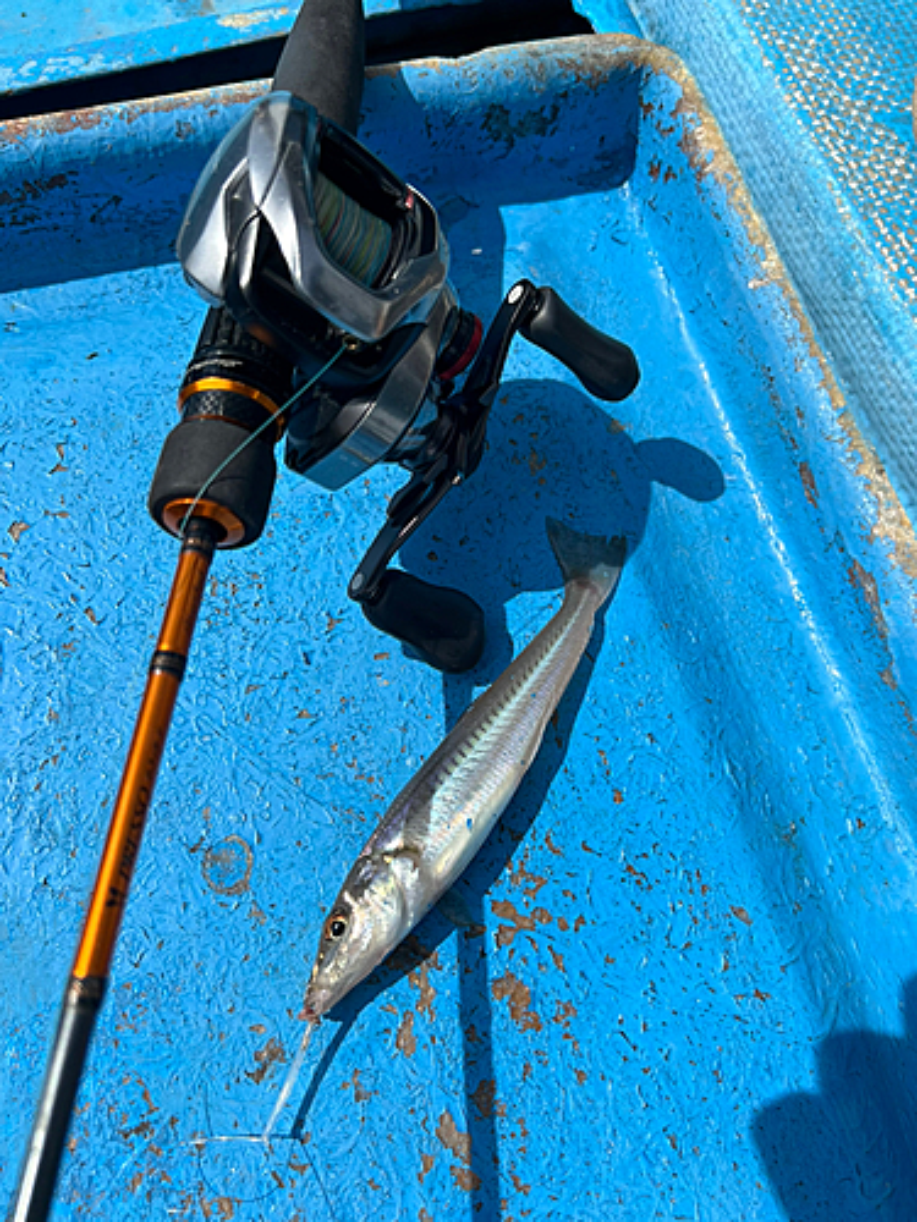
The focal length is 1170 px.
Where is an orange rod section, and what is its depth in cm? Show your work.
Location: (143, 771)
Endpoints: (89, 976), (196, 551)
Apparent size = √((196 − 89)² + (976 − 551)²) = 438 px
Physical size ≈ 13.0 cm
Depth = focal length × physical size ÷ apparent size = 1170 × 13.0 ÷ 438 = 34.7 cm
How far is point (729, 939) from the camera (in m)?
0.525
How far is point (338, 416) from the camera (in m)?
0.442
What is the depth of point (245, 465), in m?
0.395
